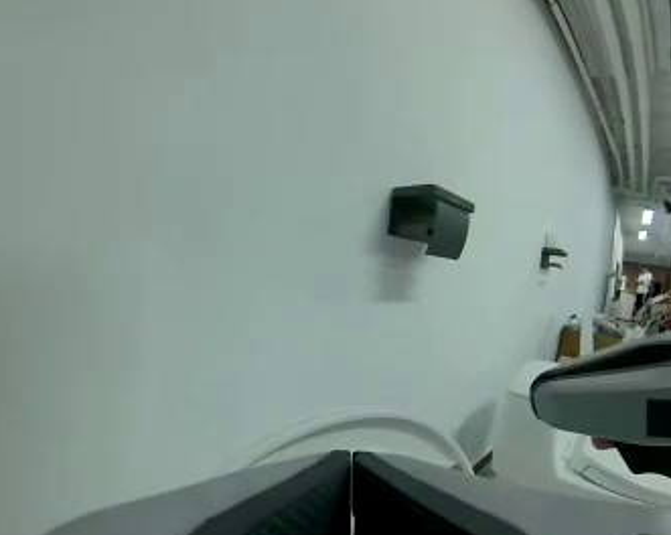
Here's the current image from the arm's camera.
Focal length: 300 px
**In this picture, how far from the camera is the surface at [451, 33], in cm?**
70.4 cm

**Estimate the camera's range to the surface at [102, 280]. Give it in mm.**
320 mm

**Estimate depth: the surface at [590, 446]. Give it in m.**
0.662 m

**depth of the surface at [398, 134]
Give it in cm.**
61.1 cm

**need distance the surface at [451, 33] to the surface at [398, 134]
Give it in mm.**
414 mm

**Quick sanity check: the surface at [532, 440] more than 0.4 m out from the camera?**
yes

